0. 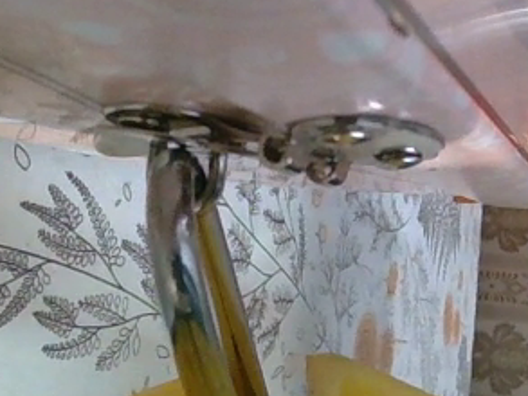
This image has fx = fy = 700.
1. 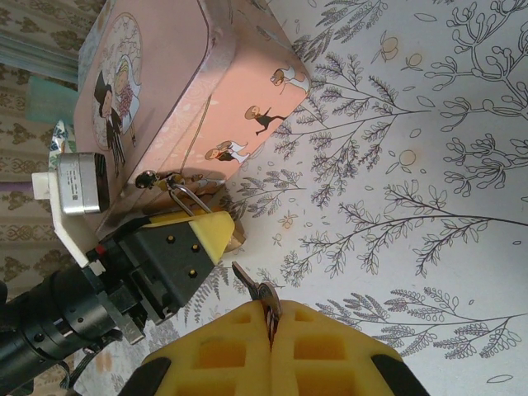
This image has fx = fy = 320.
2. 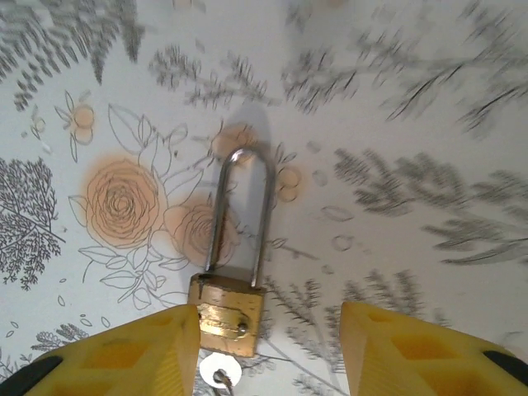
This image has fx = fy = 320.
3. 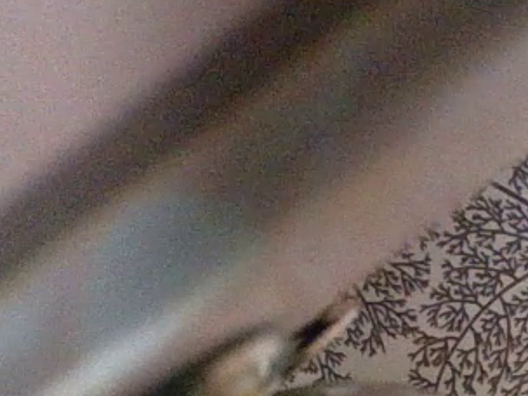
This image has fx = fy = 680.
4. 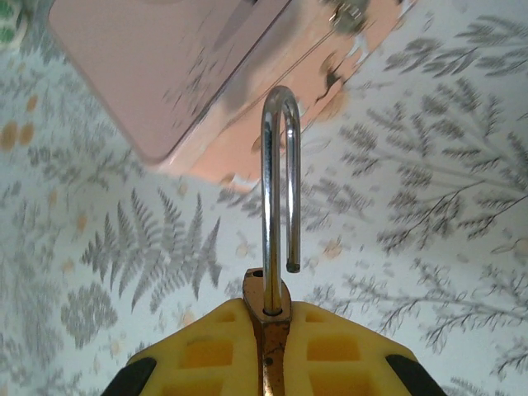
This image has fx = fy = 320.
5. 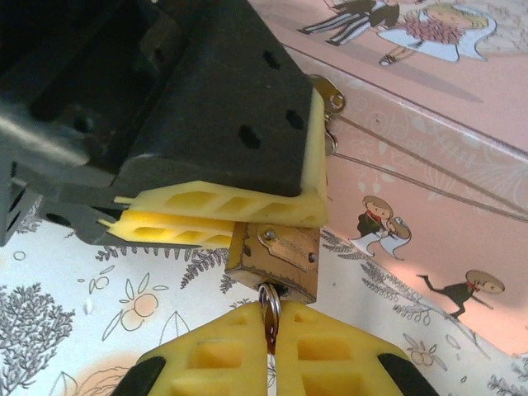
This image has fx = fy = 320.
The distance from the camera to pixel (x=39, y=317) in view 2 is 15.1 cm.
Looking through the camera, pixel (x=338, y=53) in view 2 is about 12.2 cm away.
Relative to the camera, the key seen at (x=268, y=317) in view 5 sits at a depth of 8.1 cm.
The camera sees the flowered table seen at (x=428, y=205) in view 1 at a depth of 16.8 cm.
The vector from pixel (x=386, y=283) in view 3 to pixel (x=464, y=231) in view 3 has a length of 1.3 cm.
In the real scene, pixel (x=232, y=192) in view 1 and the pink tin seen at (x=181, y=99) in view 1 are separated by 11.3 cm, point to point.
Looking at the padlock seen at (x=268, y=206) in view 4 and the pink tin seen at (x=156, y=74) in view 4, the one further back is the pink tin.
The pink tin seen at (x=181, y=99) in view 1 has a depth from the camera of 19.0 cm.
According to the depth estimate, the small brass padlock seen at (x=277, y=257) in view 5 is 8.9 cm from the camera.
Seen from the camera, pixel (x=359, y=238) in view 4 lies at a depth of 19.1 cm.
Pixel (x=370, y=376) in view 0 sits 8.6 cm from the camera.
